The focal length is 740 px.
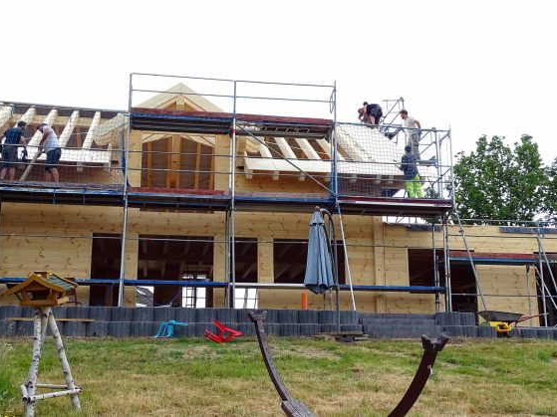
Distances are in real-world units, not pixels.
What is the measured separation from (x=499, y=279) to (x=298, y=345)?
10.1 metres

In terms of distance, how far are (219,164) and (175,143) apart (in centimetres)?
159

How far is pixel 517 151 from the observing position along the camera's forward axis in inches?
1666

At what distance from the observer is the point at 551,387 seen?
10.2 m

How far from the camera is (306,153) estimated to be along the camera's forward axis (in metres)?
20.8

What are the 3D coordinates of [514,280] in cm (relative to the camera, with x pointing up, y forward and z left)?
(-205, 2139, -676)

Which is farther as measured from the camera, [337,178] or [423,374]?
[337,178]

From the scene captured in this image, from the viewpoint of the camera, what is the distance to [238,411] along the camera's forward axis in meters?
7.97

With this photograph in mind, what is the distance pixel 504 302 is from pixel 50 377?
49.7 ft

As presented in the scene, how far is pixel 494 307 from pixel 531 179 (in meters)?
21.4

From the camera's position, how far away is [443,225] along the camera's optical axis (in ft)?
65.1

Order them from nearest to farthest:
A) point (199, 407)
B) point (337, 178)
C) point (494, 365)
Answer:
point (199, 407), point (494, 365), point (337, 178)

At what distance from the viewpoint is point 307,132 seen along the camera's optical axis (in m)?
20.1

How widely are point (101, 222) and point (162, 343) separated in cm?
680

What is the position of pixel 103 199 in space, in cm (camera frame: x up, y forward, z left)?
(22, 1825, 432)

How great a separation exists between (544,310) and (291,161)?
315 inches

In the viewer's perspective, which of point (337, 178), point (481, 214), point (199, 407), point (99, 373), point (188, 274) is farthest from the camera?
point (481, 214)

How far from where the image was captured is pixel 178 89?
68.8 ft

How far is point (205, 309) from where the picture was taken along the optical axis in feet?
48.9

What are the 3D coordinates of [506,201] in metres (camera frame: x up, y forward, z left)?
(0.38, 41.12, -12.55)

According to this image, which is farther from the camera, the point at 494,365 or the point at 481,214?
the point at 481,214

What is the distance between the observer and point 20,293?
7.33 m
